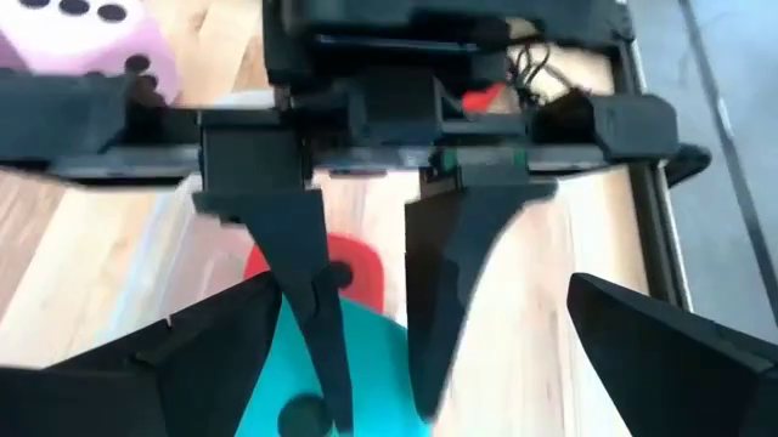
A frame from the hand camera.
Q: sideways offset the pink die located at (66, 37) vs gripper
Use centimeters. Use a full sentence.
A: The left/right gap between the gripper fingers and the pink die located at (66, 37) measures 21.1 cm to the left.
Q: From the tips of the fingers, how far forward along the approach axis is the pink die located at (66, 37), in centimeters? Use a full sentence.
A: The gripper's remaining advance to be level with the pink die located at (66, 37) is 17.1 cm.
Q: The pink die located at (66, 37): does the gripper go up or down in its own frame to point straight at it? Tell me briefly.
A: It's up.
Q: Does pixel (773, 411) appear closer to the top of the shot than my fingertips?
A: No.
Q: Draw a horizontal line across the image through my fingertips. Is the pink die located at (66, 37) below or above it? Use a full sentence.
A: In the image, the pink die located at (66, 37) is above the fingertips.
